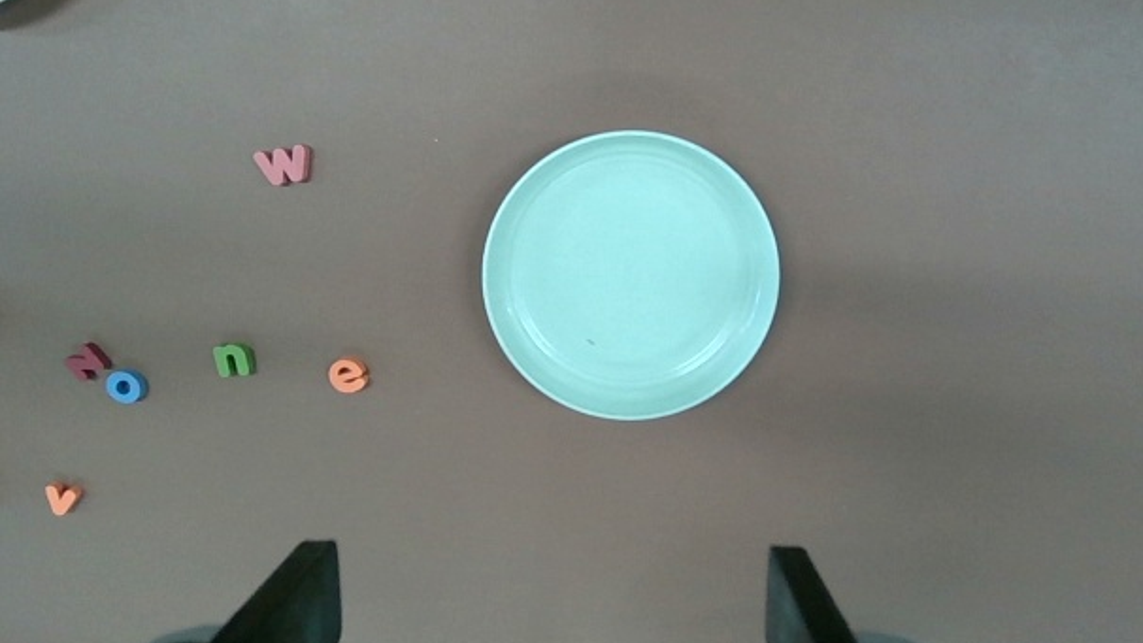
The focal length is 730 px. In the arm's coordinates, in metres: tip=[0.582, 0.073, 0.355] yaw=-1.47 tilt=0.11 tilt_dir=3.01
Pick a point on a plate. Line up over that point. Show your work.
Plate: at (630, 261)
Spot straight below the gripper: (599, 270)
Gap right in the picture ≈ 0.022 m
Gap up in the picture ≈ 0.006 m
Picture right, in the arm's axes = (cos(yaw), sin(yaw)) = (cos(-1.47), sin(-1.47)) = (0.101, -0.995)
Picture up, in the arm's axes = (-sin(yaw), cos(yaw)) = (0.995, 0.101)
Move = gap right · picture right + gap up · picture up = 0.022 · (0.101, -0.995) + 0.006 · (0.995, 0.101) = (0.008, -0.021) m
Target = tip + move = (0.582, 0.073) + (0.008, -0.021) = (0.590, 0.052) m
Length of the move = √(0.008² + (-0.021)²) = 0.022 m
Already lined up (within 0.02 m)? 0.022 ≥ 0.02, so no
